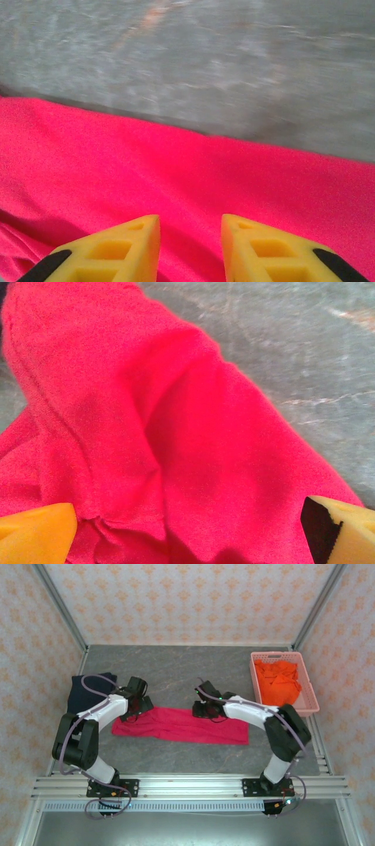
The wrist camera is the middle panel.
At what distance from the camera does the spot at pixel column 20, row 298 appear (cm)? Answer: 10.1 centimeters or so.
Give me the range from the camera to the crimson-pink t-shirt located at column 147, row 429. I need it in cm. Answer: Somewhere near 10.6 centimeters.
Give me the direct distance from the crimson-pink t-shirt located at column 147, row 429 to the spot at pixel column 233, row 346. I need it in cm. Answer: I'd say 6.5 centimeters.
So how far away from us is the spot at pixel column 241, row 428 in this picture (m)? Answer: It's about 0.109 meters away.
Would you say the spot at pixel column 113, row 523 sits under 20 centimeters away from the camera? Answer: Yep.
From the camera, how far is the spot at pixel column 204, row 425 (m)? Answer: The camera is 0.106 meters from the spot at pixel column 204, row 425.
